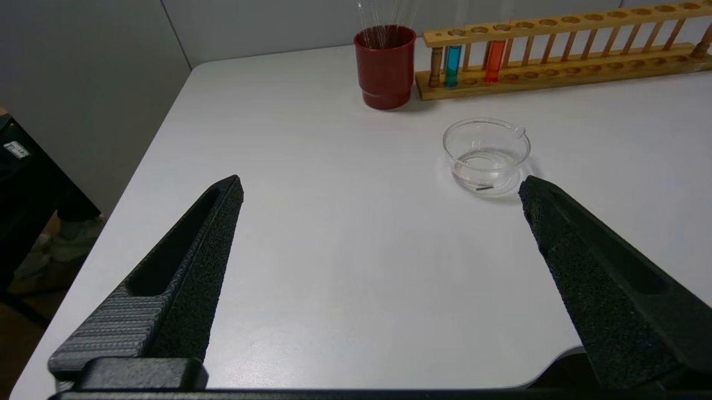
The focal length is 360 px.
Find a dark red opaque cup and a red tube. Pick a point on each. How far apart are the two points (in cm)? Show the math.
Dark red opaque cup: pixel (384, 64), depth ≈ 45.0 cm
Red tube: pixel (498, 43), depth ≈ 46.5 cm
Offset in the image plane ≈ 15.3 cm
Depth offset = 46.5 - 45.0 = 1.5 cm
Distance = √(offset in the image plane² + depth offset²) = √(15.3² + 1.5²) = 15.4 cm
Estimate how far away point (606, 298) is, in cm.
8.0
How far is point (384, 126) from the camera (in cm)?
47.3
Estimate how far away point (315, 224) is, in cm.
37.0
